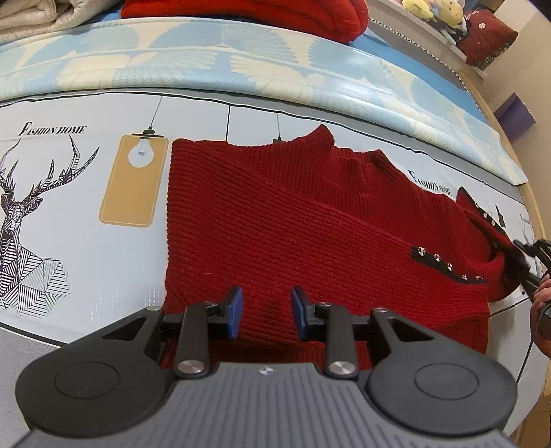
The z-distance from the camera to the spot at pixel (x=282, y=224) is 0.248 metres.
The depth of the spot at pixel (x=87, y=54) is 0.288 metres.
distance from the spot at pixel (x=431, y=230) to the spot at pixel (x=87, y=54) is roughly 0.647 metres
Along the camera's viewing axis, the spot at pixel (x=431, y=230) is 0.327 metres out.
From where the picture was taken, the spot at pixel (x=366, y=153) is about 0.353 metres away.
Of the spot at pixel (x=161, y=146) and the spot at pixel (x=142, y=224), the one nearer the lens is the spot at pixel (x=142, y=224).
